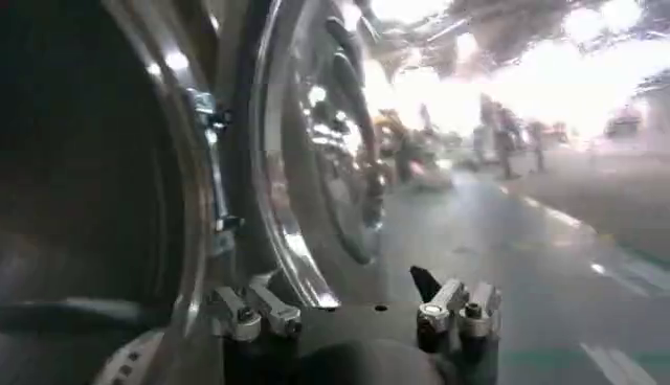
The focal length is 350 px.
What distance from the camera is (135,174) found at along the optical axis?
1.747 ft

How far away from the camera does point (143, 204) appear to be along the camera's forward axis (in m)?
0.530

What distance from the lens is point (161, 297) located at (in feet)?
1.661

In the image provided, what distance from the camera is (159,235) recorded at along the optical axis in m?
0.522
